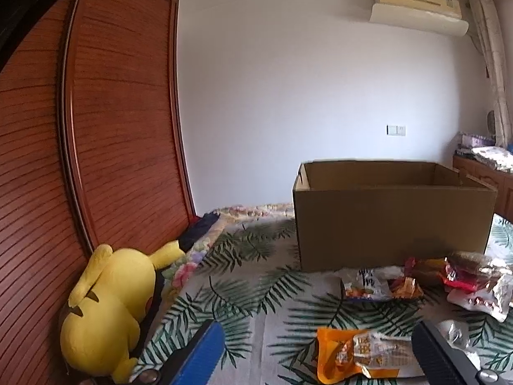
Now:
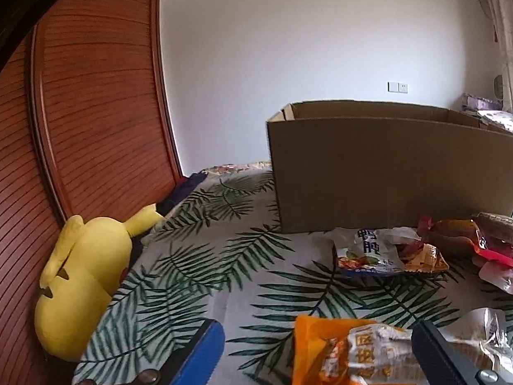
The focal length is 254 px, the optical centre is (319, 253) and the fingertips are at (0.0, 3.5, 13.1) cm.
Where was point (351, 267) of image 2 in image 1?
[354, 296]
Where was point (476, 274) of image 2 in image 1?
[445, 298]
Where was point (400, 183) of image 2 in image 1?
[391, 234]
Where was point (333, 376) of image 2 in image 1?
[344, 362]
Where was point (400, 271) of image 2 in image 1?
[389, 298]
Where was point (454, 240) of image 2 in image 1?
[429, 274]
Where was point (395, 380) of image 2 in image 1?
[385, 366]
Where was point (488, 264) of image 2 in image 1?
[454, 291]
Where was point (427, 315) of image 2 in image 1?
[409, 327]
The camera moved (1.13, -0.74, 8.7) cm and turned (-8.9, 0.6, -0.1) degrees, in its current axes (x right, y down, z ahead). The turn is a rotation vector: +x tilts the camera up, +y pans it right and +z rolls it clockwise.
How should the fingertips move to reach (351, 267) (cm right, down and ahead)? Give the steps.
Match in image 1: (354, 296)
Lens distortion: small
With the camera's turn undone = (354, 296) rotated by (8.9, -0.6, 0.1) degrees = (351, 256)
Disparity in y = 256 - 267 = -11 px
Pixels from centre = 256 - 253 = 3 px
Depth = (focal length * move down - pixels from centre * move ahead) / disparity = (254 * (-0.74) - 3 * 8.7) / (-11) = (-187.96 - 26.1) / (-11) = -214.06 / (-11) = 19.5 cm
Right of the camera = (x - centre x) * depth / focal length = (351 - 319) * 19.5 / 254 = 2.5 cm
Down from the camera = (y - centre y) * depth / focal length = (267 - 253) * 19.5 / 254 = 1.1 cm
Offset = (right, down, depth) - fingertips = (2.5, 1.1, 19.5) - (0.0, 3.5, 13.1) = (2.5, -2.4, 6.4) cm
Between the fingers? no
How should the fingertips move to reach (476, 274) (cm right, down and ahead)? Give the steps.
Match in image 1: (445, 298)
Lens distortion: too large to triangulate
Depth by eye ~ 20.4 cm
Right of the camera ~ 14.5 cm
Down from the camera ~ 2.0 cm
Offset = (right, down, depth) - fingertips = (14.5, 2.0, 20.4) - (0.0, 3.5, 13.1) = (14.5, -1.5, 7.3) cm
Between the fingers? no
